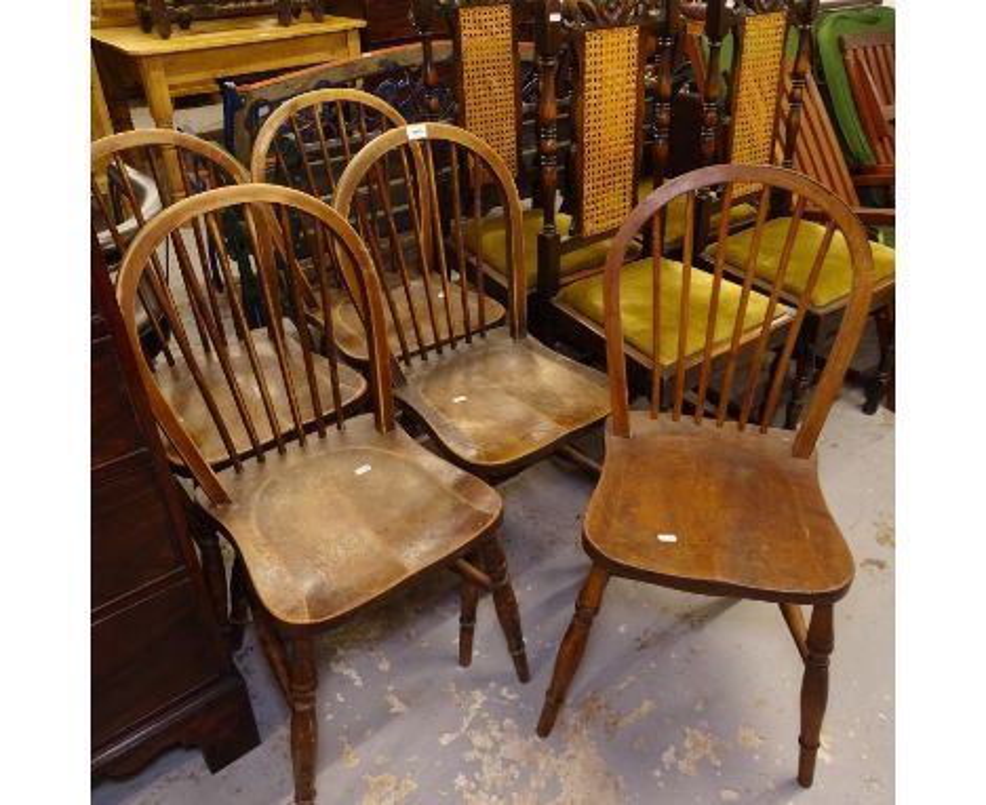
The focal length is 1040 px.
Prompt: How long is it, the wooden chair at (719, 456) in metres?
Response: Approx. 0.87 meters.

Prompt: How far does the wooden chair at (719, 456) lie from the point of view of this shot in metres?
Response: Approx. 1.56 meters.

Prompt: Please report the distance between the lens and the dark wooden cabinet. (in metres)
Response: Approx. 1.36 meters.

